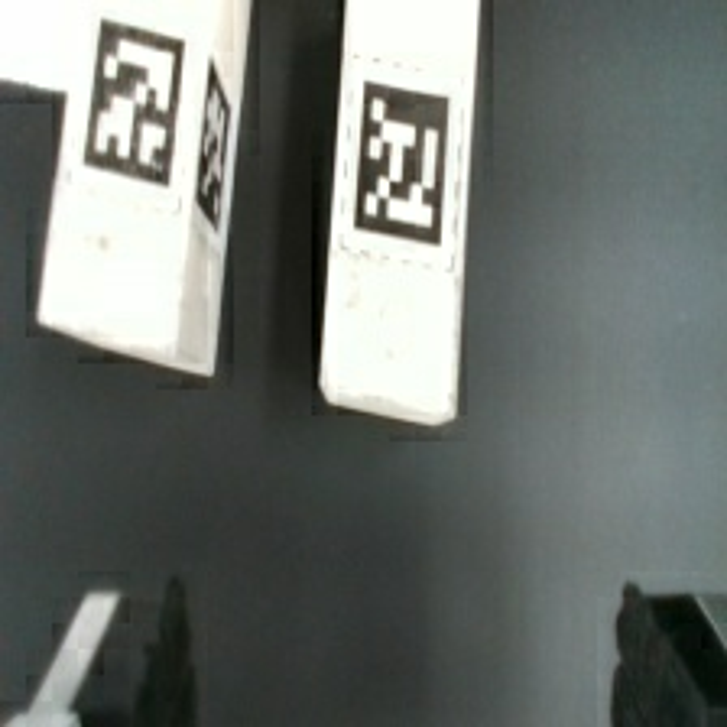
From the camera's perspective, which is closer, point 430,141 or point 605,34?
point 430,141

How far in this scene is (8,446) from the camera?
0.453 ft

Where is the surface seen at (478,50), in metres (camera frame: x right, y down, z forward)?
(0.032, -0.050, 0.148)

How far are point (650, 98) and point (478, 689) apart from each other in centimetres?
10.6

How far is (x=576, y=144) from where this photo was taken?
0.147 m

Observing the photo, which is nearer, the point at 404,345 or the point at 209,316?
the point at 404,345

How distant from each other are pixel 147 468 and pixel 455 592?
0.085 metres

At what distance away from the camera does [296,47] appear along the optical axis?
14.6 centimetres

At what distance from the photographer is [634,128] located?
0.486 feet

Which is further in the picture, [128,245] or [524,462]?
[524,462]

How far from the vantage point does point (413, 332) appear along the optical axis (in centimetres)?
11.2

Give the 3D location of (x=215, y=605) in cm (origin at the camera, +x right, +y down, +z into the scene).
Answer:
(-4.1, 3.7, 13.7)

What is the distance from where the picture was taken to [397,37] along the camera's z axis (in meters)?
0.116

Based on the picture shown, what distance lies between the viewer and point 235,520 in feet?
0.455

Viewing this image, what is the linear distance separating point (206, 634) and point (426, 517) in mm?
62

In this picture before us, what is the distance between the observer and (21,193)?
142mm

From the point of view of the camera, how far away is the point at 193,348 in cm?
12.2

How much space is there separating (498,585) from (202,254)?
0.299ft

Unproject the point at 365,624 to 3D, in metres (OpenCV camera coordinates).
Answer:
(-0.001, 0.040, 0.138)

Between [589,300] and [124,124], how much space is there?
0.399 feet

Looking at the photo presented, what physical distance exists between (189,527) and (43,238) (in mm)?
61
